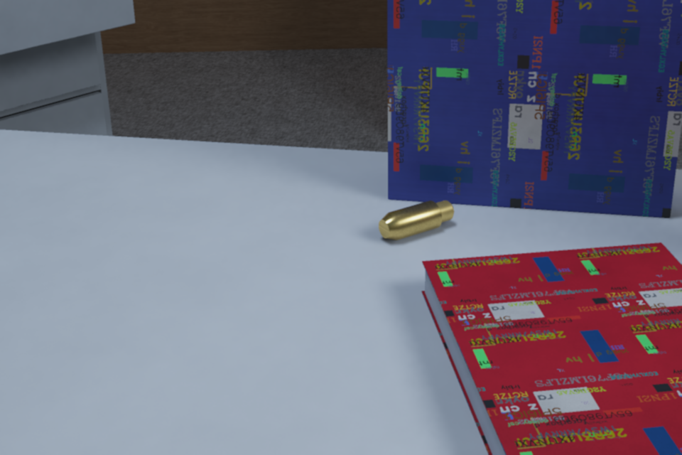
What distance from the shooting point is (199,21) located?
3.46 meters

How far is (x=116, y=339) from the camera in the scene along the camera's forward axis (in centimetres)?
59.8

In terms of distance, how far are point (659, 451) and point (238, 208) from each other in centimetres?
37.7

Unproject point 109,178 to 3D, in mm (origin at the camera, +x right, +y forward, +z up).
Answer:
(-176, 812, 37)

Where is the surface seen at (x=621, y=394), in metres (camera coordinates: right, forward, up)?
(0.132, 0.503, -0.078)

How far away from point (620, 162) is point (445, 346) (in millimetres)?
216

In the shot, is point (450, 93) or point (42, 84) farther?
point (42, 84)

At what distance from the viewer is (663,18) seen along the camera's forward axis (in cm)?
67.1

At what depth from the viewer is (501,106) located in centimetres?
71.7

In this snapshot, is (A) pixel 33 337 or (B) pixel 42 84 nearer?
(A) pixel 33 337

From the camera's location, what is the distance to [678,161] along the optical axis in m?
2.56

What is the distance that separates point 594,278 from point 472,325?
0.295ft

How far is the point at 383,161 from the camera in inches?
32.72

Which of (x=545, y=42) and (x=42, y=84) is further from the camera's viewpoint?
(x=42, y=84)

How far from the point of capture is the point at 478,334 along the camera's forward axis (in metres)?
0.55

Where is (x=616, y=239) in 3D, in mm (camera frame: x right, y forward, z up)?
(180, 700, -8)

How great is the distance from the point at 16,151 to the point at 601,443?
1.867 ft

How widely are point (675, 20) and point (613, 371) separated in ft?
0.86

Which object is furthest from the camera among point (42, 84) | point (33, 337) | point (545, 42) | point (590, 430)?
point (42, 84)

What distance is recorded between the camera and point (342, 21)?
3.46m

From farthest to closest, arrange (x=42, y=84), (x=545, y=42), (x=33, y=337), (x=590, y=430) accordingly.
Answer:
(x=42, y=84) > (x=545, y=42) > (x=33, y=337) > (x=590, y=430)

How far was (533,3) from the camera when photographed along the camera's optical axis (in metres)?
0.68

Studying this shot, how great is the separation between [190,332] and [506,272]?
0.18 metres
